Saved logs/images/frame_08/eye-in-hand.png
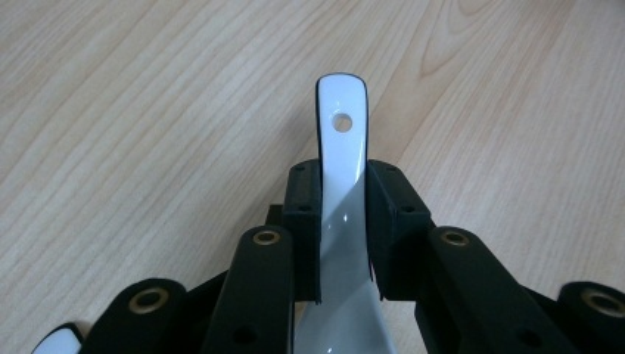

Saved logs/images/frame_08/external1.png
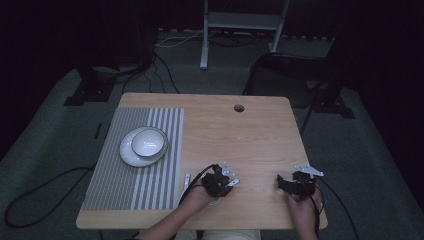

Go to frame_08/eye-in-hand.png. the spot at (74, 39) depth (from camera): 14.1 cm
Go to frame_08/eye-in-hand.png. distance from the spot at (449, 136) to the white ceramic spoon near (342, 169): 7.0 cm
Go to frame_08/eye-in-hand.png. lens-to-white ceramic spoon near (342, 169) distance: 9.4 cm
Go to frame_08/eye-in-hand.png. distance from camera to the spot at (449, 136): 14.0 cm
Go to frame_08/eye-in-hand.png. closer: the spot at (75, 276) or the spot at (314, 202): The spot at (314, 202)
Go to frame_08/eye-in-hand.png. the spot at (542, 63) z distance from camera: 15.6 cm
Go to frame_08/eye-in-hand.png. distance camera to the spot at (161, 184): 12.4 cm
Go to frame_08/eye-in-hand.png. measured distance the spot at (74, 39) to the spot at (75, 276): 10.3 cm
